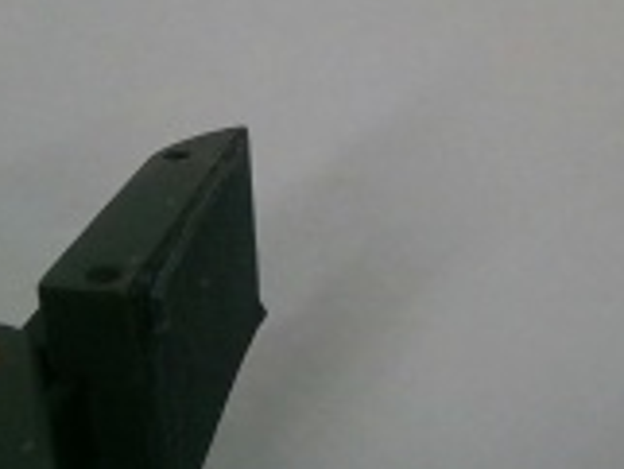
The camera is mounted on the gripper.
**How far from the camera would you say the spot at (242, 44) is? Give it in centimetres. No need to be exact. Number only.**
17

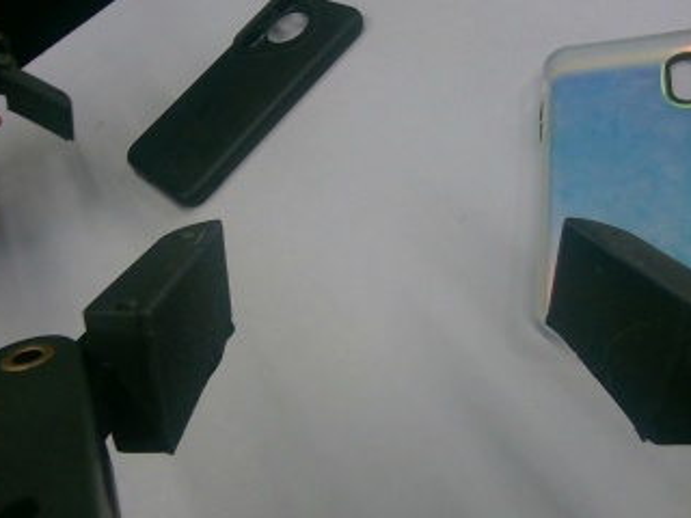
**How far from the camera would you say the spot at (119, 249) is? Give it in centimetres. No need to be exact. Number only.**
28

